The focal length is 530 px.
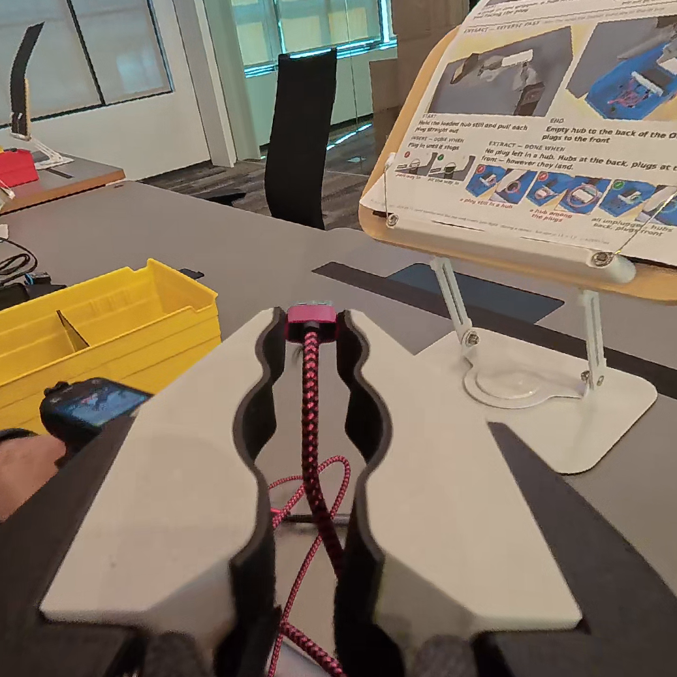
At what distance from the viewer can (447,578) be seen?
0.067 metres

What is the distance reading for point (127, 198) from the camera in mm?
1687

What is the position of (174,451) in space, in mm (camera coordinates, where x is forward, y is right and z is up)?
(84, -27, -19)

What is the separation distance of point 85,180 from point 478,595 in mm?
2145

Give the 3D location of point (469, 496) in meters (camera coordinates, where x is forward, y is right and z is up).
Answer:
(0.079, 0.019, -0.024)

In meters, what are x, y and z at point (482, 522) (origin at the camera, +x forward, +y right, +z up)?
(0.075, 0.020, -0.027)

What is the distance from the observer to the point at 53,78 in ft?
15.246

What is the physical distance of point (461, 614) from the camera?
63mm

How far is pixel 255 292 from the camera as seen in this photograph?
85.9cm

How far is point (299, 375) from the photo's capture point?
0.614 meters

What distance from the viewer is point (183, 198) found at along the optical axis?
60.93 inches

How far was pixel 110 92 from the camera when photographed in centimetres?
497.1

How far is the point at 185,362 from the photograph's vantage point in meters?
0.602
